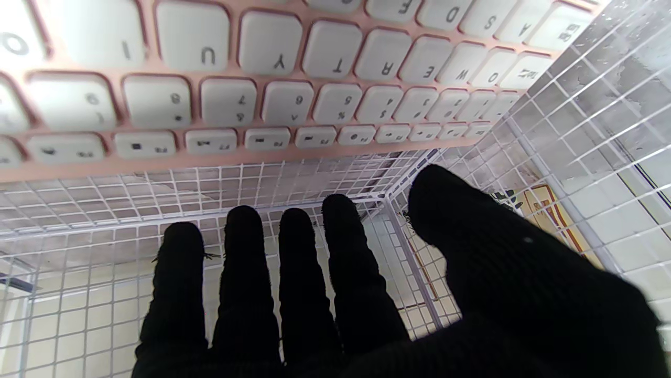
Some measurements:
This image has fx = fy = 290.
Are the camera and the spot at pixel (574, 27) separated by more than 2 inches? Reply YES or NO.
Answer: YES
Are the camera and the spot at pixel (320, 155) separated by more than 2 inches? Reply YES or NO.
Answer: YES
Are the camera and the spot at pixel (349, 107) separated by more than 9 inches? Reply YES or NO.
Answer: NO
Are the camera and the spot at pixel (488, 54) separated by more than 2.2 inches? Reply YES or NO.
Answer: YES
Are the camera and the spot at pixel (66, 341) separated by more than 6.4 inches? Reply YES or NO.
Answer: YES
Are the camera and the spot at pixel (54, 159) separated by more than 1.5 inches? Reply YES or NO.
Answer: YES
